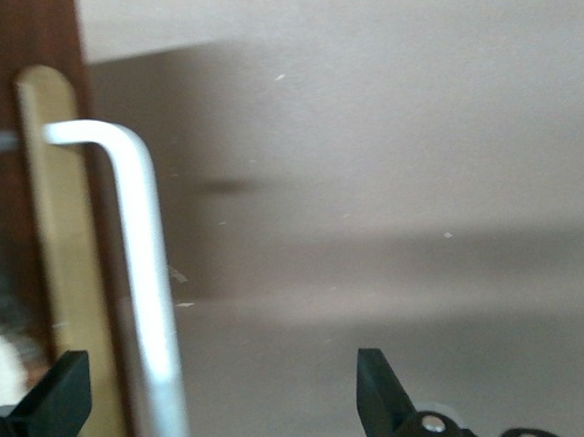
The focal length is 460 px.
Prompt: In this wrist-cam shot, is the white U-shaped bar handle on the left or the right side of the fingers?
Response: Should be left.

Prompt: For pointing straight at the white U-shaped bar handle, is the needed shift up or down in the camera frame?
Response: Move the hand up.

